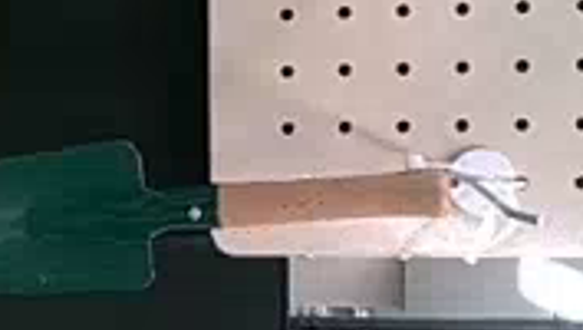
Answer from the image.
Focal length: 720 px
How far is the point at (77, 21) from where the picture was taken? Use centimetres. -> 40.1
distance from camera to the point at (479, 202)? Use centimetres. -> 37.0
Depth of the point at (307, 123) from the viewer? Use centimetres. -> 38.6
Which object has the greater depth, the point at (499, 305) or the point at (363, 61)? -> point at (499, 305)
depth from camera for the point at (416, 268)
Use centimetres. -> 239.7
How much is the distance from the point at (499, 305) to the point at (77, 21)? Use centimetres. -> 221.1
